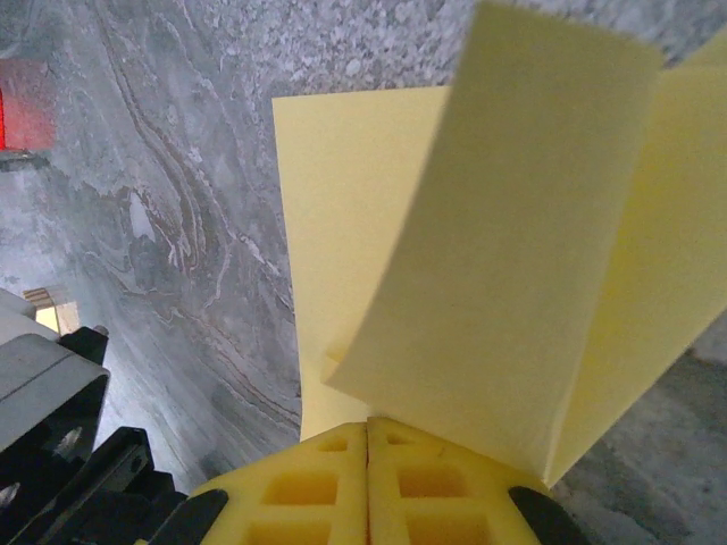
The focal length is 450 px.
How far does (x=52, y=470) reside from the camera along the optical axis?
0.382ft

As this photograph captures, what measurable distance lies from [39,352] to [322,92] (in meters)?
0.092

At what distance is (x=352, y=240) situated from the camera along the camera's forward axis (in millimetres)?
82

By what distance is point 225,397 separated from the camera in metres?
0.148

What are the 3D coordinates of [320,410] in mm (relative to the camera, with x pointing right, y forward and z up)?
(-10, 104, -32)

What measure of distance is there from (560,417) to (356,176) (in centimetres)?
5.0

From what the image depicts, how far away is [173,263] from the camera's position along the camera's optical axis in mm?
151

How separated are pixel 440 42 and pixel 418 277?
3.4cm

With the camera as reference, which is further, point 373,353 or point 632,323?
point 373,353

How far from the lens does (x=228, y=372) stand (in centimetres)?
14.1

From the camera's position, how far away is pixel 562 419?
0.201 feet

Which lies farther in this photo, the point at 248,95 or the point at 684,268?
the point at 248,95

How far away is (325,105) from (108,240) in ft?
0.524

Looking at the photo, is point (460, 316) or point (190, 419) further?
point (190, 419)

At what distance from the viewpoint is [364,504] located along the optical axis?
6.2 centimetres

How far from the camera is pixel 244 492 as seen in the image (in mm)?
64

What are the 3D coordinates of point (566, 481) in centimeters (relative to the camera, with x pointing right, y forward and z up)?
(3.0, 6.5, -3.1)

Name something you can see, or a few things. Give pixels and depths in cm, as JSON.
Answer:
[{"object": "paper", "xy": [511, 227], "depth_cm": 5.7}]
